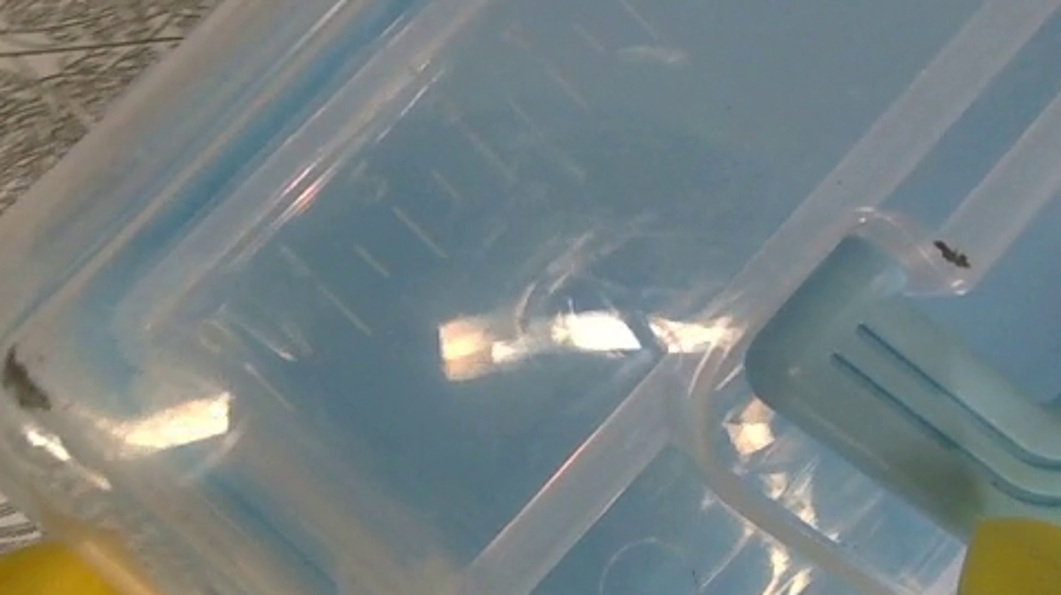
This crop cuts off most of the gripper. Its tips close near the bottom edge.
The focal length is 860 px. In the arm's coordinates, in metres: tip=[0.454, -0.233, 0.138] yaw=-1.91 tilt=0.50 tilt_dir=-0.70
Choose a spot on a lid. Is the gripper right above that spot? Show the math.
Lid: at (541, 340)
Going straight down, the gripper lands at: (449, 412)
Offset right in the picture ≈ 0.022 m
Offset up in the picture ≈ 0.016 m
Picture right, in the arm's axes = (cos(yaw), sin(yaw)) = (cos(-1.91), sin(-1.91)) = (-0.333, -0.943)
Picture up, in the arm's axes = (-sin(yaw), cos(yaw)) = (0.943, -0.333)
Move = offset right × picture right + offset up × picture up = 0.022 × (-0.333, -0.943) + 0.016 × (0.943, -0.333) = (0.008, -0.026) m
New position = tip + move = (0.454, -0.233) + (0.008, -0.026) = (0.462, -0.259) m
Length of the move = √(0.008² + (-0.026)²) = 0.027 m
Lined up (within 0.02 m)? 0.027 ≥ 0.02, so no
